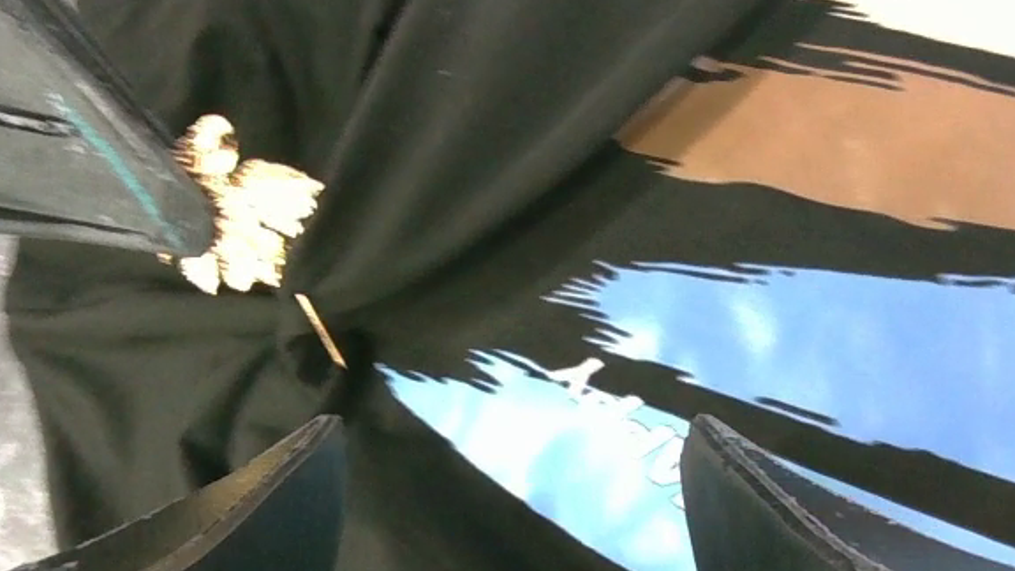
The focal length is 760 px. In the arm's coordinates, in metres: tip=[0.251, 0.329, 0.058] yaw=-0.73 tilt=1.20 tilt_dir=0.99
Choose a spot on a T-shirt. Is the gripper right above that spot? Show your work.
T-shirt: at (901, 249)
Going straight down, the gripper lands at: (578, 460)
Error right in the image ≈ 0.079 m
Error up in the image ≈ 0.045 m
Image right, in the arm's axes = (cos(yaw), sin(yaw)) = (cos(-0.73), sin(-0.73)) = (0.745, -0.667)
Image up, in the arm's axes = (-sin(yaw), cos(yaw)) = (0.667, 0.745)
Move = error right * image right + error up * image up = 0.079 * (0.745, -0.667) + 0.045 * (0.667, 0.745) = (0.089, -0.019) m
New position = tip + move = (0.251, 0.329) + (0.089, -0.019) = (0.340, 0.310) m
Length of the move = sqrt(0.089^2 + (-0.019)^2) = 0.091 m
Lined up (within 0.02 m)? 0.091 >= 0.02, so no
